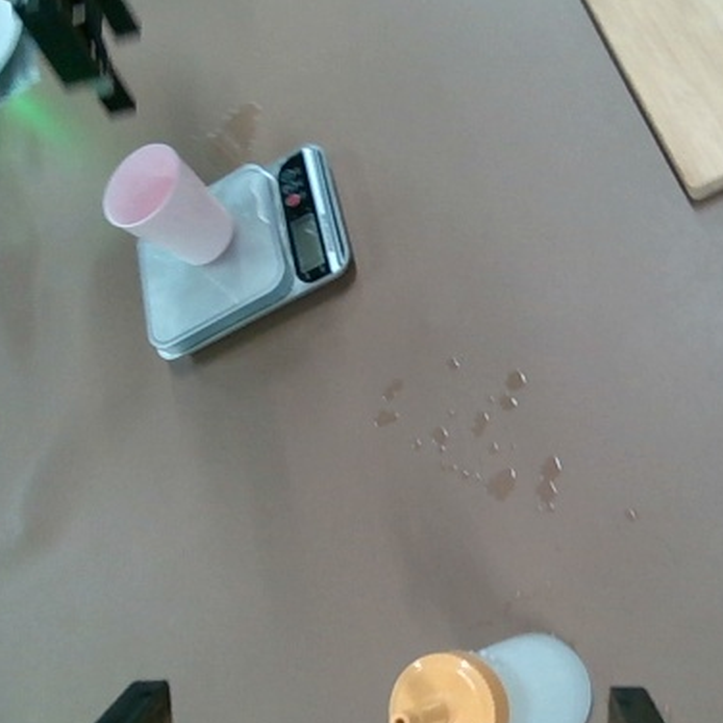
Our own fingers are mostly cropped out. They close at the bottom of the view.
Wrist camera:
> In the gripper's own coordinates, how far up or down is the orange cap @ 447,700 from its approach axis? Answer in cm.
Move the gripper 8.1 cm down.
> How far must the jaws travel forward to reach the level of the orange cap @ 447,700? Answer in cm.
Something like 16.2 cm.
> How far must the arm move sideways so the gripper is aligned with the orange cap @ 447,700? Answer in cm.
Roughly 1.3 cm right.
